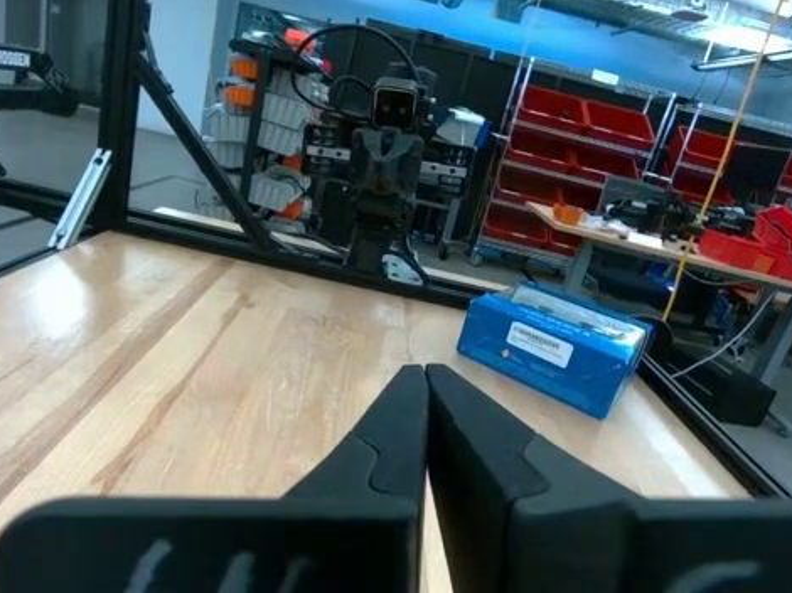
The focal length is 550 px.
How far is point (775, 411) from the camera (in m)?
2.75
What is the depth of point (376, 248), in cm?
73.9
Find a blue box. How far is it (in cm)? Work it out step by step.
Location: (555, 341)
Opposite edges: (471, 306), (630, 375)
Size in pixels = √((630 − 471)² + (375 − 306)²) = 173 px
True size ≈ 16.7 cm
Depth = focal length × true size / size in pixels = 550 × 16.7 / 173 = 53.1 cm
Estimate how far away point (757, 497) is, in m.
0.45
